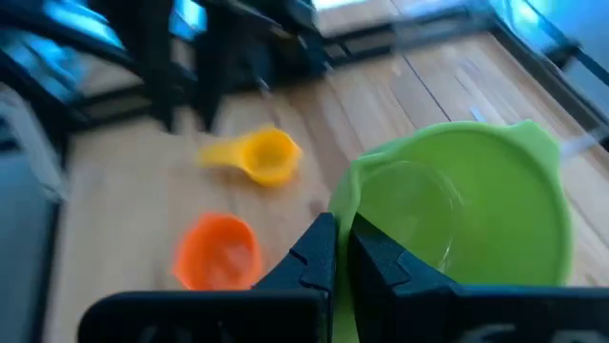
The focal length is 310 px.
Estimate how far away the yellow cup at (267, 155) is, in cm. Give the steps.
Actual size ≈ 10.5 cm
Opposite edges: (222, 141), (296, 165)
Size in the image = sqrt((296 - 222)^2 + (165 - 141)^2) = 78 px
Distance from the camera = focal length * actual size / size in the image = 310 * 10.5 / 78 = 41.7 cm
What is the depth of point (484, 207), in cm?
13.1
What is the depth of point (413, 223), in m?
0.136
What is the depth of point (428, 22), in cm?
56.2
